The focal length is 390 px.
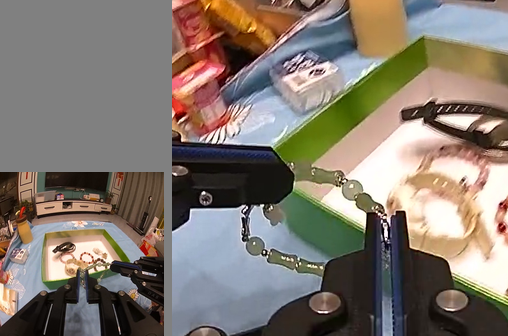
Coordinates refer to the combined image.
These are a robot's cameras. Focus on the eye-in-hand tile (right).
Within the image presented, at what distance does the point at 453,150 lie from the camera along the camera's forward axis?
12.72 inches

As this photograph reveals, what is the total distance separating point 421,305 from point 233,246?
0.251 meters

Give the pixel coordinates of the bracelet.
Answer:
[330, 181]

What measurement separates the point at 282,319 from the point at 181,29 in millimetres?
514

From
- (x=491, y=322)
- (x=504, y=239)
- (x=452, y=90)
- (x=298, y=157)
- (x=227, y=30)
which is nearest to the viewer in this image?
(x=491, y=322)

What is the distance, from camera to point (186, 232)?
0.331m

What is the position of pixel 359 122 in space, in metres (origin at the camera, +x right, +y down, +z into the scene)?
(0.016, -0.038, 0.323)

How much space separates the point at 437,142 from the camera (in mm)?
340

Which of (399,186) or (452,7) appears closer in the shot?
(399,186)

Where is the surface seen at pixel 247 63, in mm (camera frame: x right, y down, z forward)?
(-140, -152, 563)

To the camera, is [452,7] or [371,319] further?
[452,7]

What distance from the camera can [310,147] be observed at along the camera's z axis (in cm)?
29.2

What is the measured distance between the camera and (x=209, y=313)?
0.872 ft

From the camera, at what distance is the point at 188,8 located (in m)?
0.474

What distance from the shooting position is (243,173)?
14.6 centimetres

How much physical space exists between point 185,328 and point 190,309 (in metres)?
0.017

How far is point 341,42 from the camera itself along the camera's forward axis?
19.46 inches

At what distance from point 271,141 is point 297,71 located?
0.303 ft
